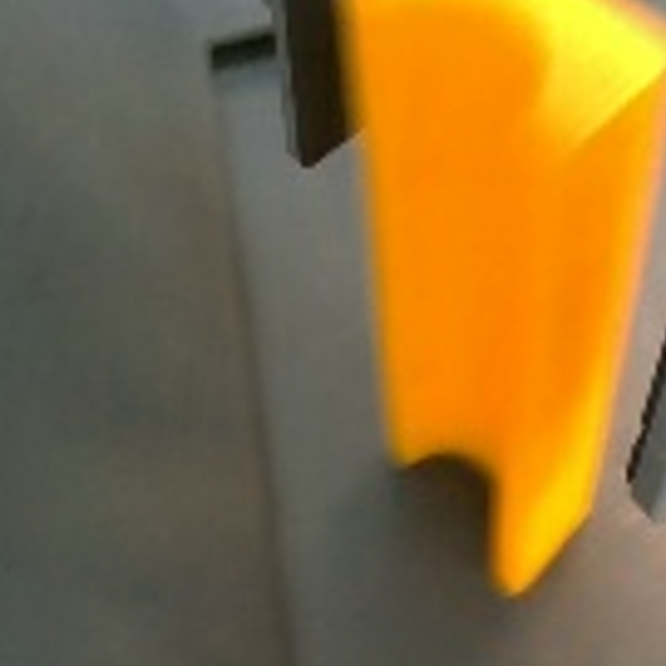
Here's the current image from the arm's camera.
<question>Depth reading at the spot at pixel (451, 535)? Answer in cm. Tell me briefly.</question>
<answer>Around 19.0 cm.</answer>
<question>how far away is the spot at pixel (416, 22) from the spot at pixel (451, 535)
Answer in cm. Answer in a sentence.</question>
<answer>It's about 9.9 cm.</answer>
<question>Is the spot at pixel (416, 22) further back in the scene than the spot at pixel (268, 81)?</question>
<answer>No</answer>
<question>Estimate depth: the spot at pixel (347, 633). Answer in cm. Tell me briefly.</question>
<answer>Maybe 18.0 cm.</answer>
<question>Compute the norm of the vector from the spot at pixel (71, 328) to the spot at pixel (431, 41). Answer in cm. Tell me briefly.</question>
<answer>9.3 cm or so.</answer>
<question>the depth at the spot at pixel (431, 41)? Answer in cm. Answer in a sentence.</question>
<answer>The depth is 13.0 cm.</answer>
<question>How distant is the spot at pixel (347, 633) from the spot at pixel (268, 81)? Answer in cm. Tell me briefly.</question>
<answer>roughly 16.7 cm</answer>
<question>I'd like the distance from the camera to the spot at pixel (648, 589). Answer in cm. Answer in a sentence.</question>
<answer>The depth is 17.5 cm.</answer>
